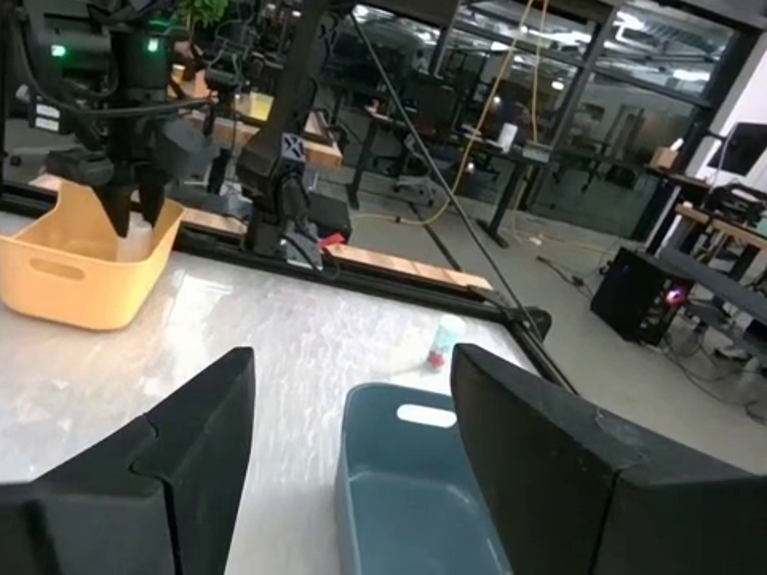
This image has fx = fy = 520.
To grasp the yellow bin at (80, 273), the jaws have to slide left.
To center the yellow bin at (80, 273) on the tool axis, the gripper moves 20.9 centimeters to the left and 8.9 centimeters down.
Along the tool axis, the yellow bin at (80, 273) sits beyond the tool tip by 31.9 centimeters.
